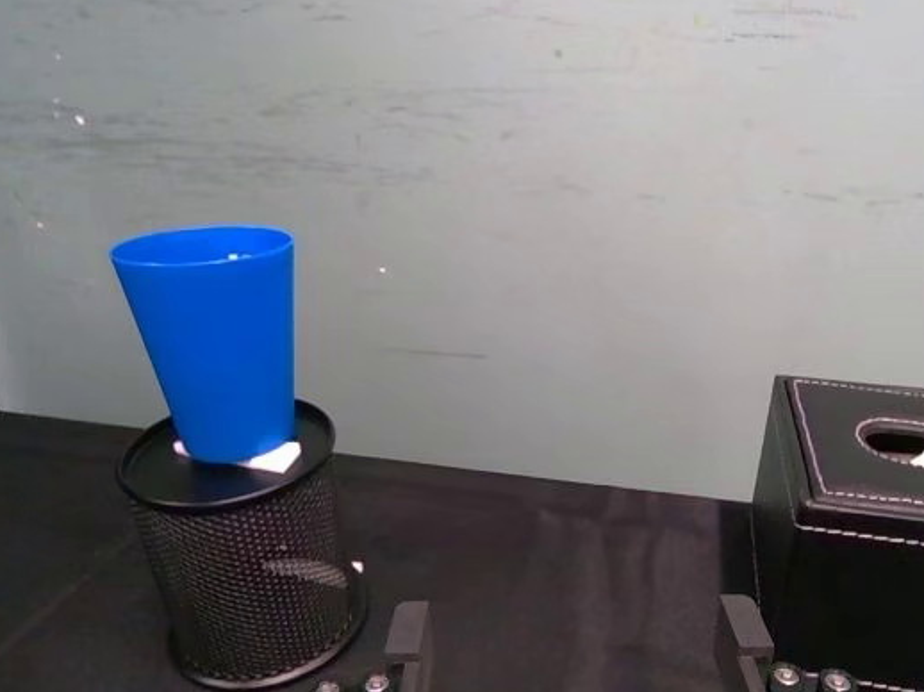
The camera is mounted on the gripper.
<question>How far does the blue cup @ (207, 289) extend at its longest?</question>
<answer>92mm</answer>
